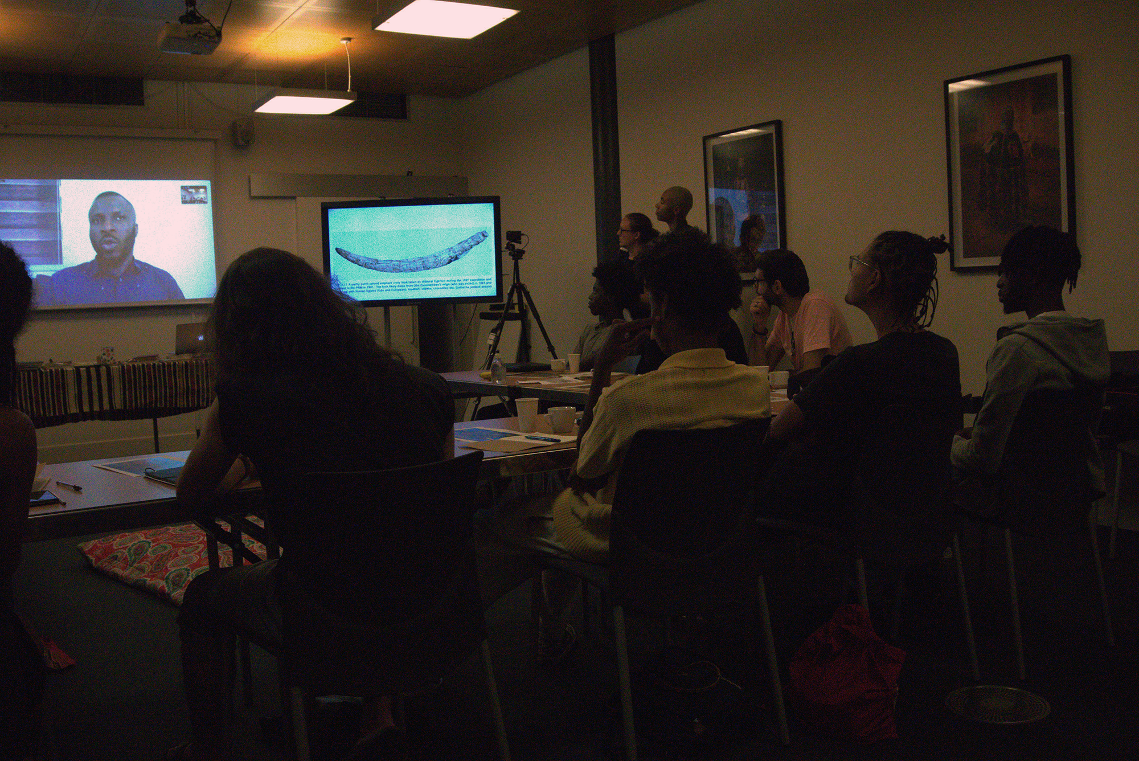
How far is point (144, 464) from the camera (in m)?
2.314
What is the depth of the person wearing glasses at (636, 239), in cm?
537.9
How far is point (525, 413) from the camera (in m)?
2.633
